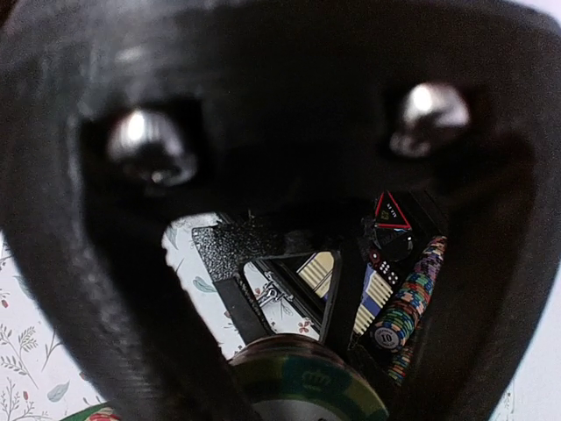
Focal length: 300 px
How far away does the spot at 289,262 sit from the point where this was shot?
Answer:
The estimated depth of the spot at 289,262 from the camera is 27.4 cm.
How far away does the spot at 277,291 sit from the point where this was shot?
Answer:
The estimated depth of the spot at 277,291 from the camera is 28.3 cm.
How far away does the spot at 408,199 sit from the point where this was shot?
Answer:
The estimated depth of the spot at 408,199 from the camera is 34.8 cm.
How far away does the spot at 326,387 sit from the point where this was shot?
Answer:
The estimated depth of the spot at 326,387 from the camera is 5.0 cm.
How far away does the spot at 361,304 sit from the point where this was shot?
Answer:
The estimated depth of the spot at 361,304 from the camera is 27.4 cm.
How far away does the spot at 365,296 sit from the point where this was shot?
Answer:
The estimated depth of the spot at 365,296 from the camera is 27.9 cm.
